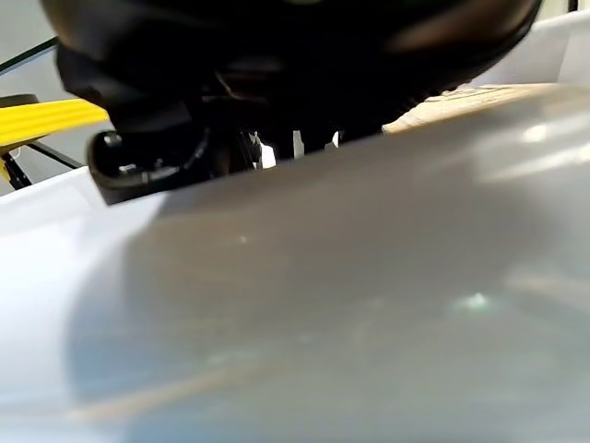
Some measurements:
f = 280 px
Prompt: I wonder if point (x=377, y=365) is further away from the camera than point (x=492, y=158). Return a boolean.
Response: false

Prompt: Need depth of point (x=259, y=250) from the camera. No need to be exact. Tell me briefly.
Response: Point (x=259, y=250) sits about 8 cm away.

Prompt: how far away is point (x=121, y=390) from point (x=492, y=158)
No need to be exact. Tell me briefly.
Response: Straight line: 12 cm.

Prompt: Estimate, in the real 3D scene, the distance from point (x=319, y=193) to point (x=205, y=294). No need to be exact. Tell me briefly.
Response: 4 cm or so.

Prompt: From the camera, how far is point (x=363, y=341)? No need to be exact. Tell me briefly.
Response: The camera is 7 cm from point (x=363, y=341).

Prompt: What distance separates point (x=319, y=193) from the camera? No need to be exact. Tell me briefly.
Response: Point (x=319, y=193) sits about 8 cm away.

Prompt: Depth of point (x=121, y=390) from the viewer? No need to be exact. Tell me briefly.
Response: 7 cm, roughly.

